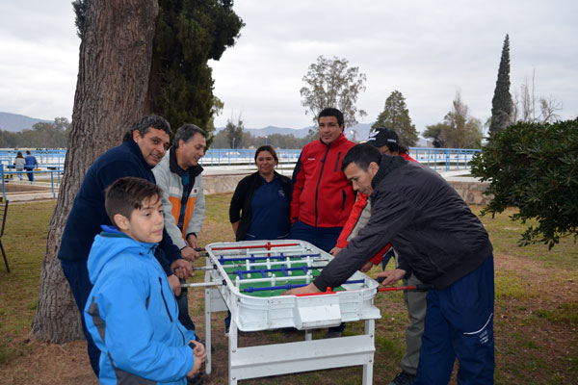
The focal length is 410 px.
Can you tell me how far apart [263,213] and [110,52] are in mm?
2300

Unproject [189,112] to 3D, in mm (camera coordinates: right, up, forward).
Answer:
(-2580, 2082, 10641)

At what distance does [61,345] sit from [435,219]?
3786 millimetres

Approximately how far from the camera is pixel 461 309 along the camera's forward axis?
265cm

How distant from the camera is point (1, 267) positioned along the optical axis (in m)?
6.40

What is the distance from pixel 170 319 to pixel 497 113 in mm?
42075

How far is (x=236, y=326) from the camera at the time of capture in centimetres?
218

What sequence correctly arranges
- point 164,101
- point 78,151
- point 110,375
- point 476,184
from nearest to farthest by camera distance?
point 110,375, point 78,151, point 164,101, point 476,184

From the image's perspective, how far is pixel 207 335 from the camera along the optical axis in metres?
3.53

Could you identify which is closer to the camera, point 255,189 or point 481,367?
point 481,367

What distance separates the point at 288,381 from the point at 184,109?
822 cm

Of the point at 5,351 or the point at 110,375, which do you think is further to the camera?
the point at 5,351

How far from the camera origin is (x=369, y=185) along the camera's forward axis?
2.72 metres

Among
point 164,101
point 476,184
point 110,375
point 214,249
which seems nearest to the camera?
point 110,375

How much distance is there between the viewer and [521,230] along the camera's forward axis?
9.75m

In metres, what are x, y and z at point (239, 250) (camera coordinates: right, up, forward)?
(-0.41, -0.49, 3.42)

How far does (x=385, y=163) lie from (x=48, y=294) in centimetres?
357

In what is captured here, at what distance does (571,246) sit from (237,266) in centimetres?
831

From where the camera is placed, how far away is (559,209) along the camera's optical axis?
393 cm

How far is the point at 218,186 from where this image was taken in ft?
51.5

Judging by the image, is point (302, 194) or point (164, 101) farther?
point (164, 101)

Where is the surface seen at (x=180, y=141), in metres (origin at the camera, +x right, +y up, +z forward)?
(-0.91, 0.42, 3.46)

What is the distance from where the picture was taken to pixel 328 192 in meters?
4.20
